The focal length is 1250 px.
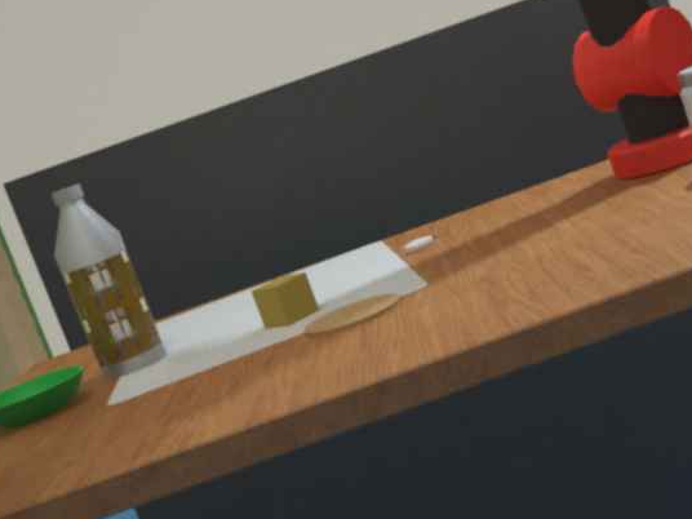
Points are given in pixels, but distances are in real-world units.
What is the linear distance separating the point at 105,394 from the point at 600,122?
879mm

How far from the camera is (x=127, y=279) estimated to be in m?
1.298

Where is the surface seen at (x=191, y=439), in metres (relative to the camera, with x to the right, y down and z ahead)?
(-0.113, 0.132, 0.931)

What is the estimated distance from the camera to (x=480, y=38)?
176.9 cm

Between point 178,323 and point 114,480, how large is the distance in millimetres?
611

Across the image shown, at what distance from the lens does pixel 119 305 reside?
4.231 feet

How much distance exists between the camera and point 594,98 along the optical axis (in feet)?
4.532

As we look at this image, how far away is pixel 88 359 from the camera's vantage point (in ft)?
4.929

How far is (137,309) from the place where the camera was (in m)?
1.301

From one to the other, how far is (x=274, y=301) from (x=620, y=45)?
46.7cm

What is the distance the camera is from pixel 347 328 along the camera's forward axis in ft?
3.672

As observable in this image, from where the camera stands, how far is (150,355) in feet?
4.278

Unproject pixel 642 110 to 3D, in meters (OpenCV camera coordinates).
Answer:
(0.325, -0.164, 1.349)

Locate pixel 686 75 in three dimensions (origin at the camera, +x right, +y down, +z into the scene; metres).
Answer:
(0.330, -0.179, 1.187)

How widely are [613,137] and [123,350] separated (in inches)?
32.88

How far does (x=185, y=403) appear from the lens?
106.3 cm
